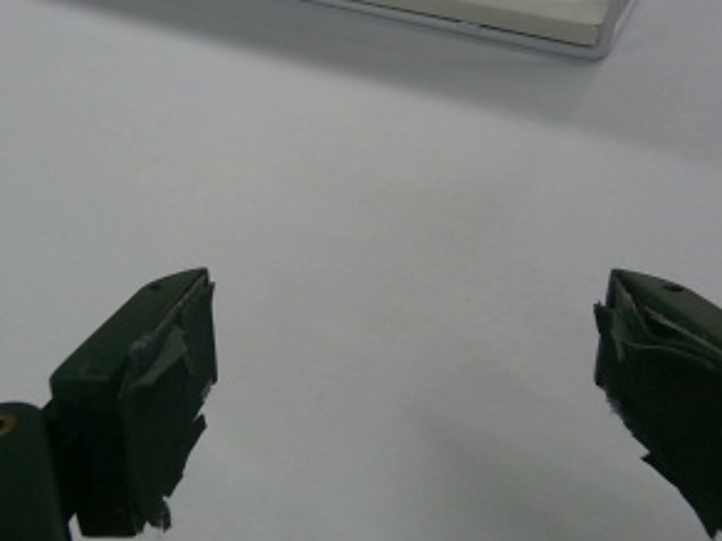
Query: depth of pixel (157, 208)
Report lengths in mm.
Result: 213
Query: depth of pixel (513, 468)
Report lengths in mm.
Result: 142
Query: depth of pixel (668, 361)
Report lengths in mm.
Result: 76
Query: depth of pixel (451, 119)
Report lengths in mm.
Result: 217
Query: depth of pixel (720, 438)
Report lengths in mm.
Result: 68
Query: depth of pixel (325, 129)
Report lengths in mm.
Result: 225
